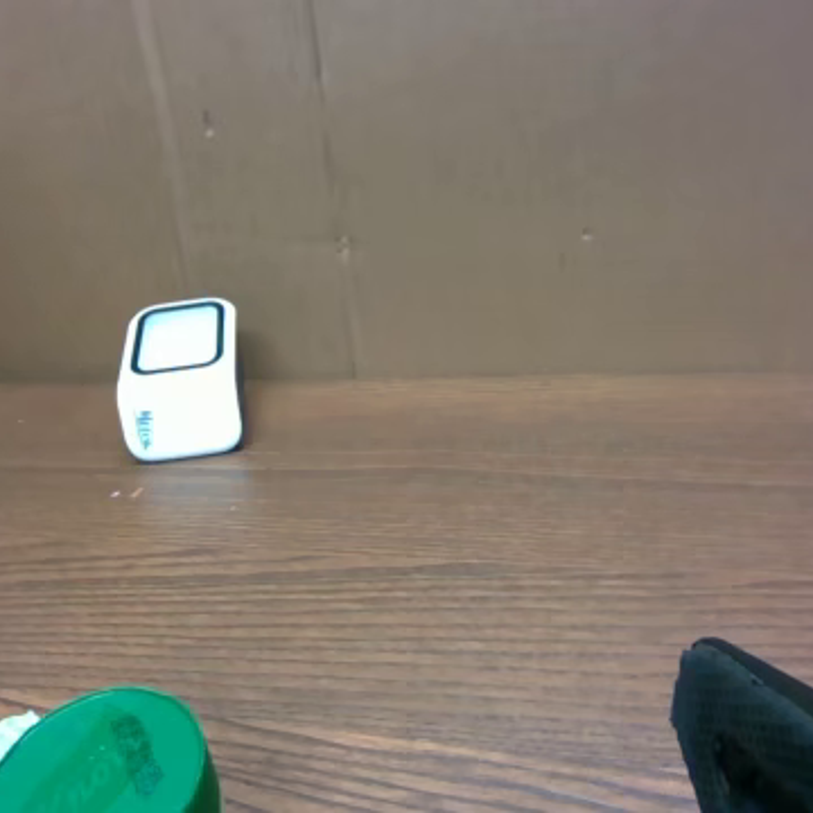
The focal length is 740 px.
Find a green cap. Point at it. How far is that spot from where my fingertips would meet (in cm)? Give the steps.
Where the fingertips would meet: at (326, 672), depth ≈ 9.5 cm
Green cap: at (111, 755), depth ≈ 21.7 cm
Ahead = object depth − fingertip depth = 21.7 − 9.5 = 12.2 cm
Right of the fingertips ≈ -6.4 cm
Down from the fingertips ≈ 7.0 cm
Distance = √(ahead² + right² + down²) = √(12.2² + (-6.4)² + 7.0²) = 15.5 cm
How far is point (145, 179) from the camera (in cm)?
63.1
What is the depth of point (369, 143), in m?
0.566
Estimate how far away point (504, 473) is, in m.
0.482
